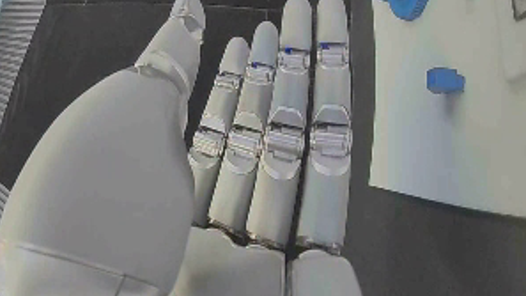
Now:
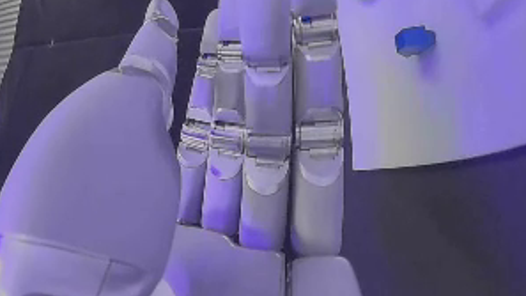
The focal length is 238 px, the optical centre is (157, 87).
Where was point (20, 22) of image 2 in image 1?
out of view
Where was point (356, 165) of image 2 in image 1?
[372, 181]
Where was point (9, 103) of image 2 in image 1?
[39, 57]
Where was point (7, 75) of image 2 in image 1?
[39, 29]
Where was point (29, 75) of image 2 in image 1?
[60, 31]
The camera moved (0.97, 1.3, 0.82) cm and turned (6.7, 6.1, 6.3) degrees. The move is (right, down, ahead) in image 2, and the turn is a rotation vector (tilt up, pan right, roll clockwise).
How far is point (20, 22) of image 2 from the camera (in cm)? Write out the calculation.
Match in image 1: out of view, so can't triangulate
Depth ≈ 105.4 cm
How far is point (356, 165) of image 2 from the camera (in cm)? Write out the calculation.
Match in image 1: (372, 181)
Lens distortion: too large to triangulate
Depth ≈ 17.7 cm
